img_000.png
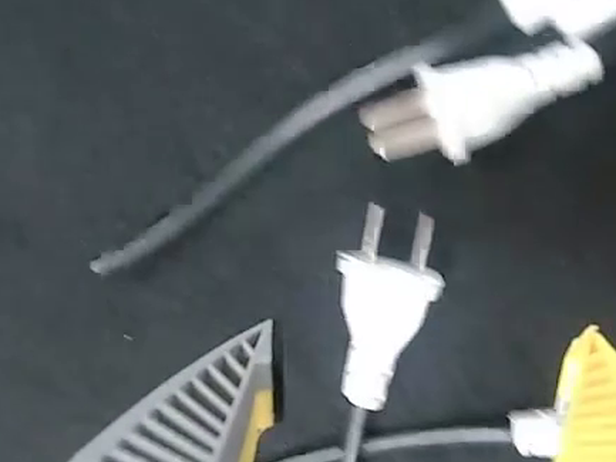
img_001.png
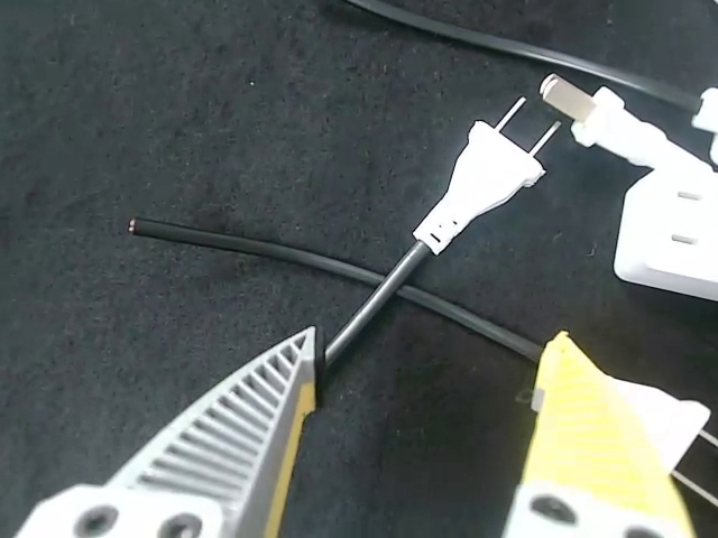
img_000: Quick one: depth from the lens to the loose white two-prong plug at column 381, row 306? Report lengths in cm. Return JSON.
{"estimate_cm": 15.8}

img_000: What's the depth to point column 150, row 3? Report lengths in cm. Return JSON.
{"estimate_cm": 17.6}

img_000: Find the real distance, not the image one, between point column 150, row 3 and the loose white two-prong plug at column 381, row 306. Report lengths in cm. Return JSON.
{"estimate_cm": 10.2}

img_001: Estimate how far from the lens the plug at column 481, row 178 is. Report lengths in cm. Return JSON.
{"estimate_cm": 14.4}

